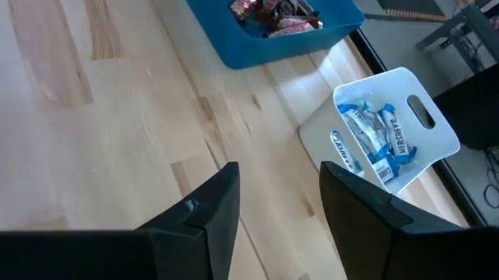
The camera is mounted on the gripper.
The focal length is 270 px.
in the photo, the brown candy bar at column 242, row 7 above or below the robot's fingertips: above
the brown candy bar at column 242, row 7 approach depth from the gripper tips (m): 0.32
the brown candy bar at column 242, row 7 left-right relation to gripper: left
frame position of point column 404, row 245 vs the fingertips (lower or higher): lower
